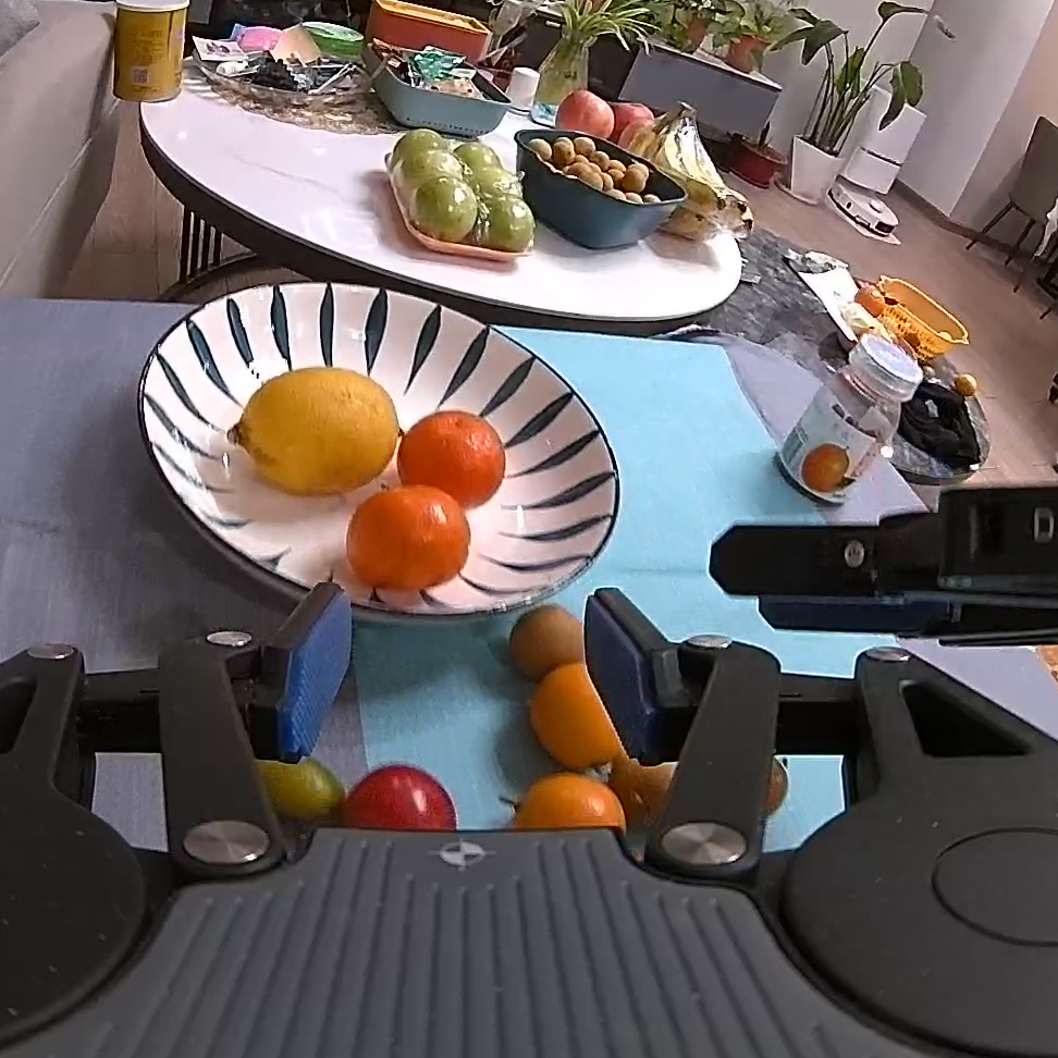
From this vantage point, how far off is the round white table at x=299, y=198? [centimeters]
74.4 cm
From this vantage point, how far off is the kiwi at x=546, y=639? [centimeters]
25.4 cm
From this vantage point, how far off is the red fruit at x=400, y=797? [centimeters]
18.9 cm
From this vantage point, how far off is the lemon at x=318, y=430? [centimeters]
26.6 cm
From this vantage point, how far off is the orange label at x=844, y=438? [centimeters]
38.1 cm
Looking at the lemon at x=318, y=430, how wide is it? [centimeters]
5.6 cm
